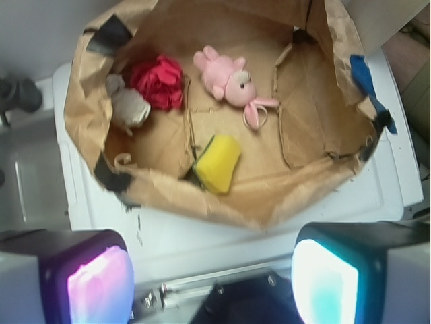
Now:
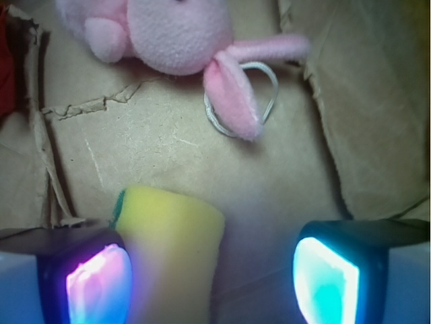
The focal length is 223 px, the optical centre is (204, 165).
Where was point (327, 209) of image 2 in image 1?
[279, 159]
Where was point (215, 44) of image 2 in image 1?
[249, 99]
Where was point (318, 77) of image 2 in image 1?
[284, 112]
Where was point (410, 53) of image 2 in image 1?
[326, 106]
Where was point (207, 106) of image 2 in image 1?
[244, 117]
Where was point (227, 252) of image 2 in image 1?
[242, 166]
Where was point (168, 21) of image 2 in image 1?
[237, 92]
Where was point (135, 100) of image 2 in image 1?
[219, 111]
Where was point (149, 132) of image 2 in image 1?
[223, 122]
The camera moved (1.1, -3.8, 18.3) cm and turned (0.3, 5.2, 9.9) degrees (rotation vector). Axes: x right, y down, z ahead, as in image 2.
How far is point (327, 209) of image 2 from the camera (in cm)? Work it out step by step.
In image 1: (279, 159)
Lens distortion: small
With the camera's turn undone = (279, 159) rotated by (-0.3, -5.2, -9.9) degrees = (255, 150)
Parallax in x = 255 - 327 = -72 px
Pixels from centre = 255 - 204 = 51 px
Depth = (focal length * move right - pixels from centre * move ahead) / parallax = (223 * 1.1 - 51 * 18.3) / (-72) = (245.3 - 933.3) / (-72) = -688 / (-72) = 9.6 cm
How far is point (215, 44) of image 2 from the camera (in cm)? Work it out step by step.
In image 1: (249, 99)
Lens distortion: small
With the camera's turn undone = (249, 99) rotated by (-0.3, -5.2, -9.9) degrees = (217, 96)
Parallax in y = 96 - 44 = 52 px
Pixels from centre = 96 - 165 = -69 px
Depth = (focal length * move down - pixels from centre * move ahead) / parallax = (223 * (-3.8) - (-69) * 18.3) / 52 = (-847.4 - (-1262.7)) / 52 = 415.3 / 52 = 8.0 cm
